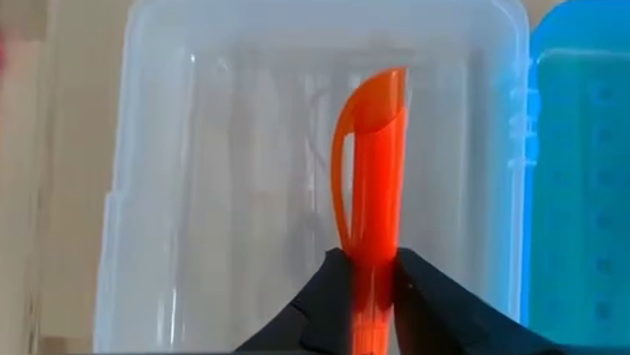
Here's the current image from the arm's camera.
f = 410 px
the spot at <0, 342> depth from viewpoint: 7 inches.
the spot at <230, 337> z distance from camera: 6 inches.
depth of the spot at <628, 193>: 6 inches.
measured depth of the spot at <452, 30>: 7 inches.
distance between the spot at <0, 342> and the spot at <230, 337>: 4 inches.
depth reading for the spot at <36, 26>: 7 inches.
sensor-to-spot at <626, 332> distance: 6 inches.
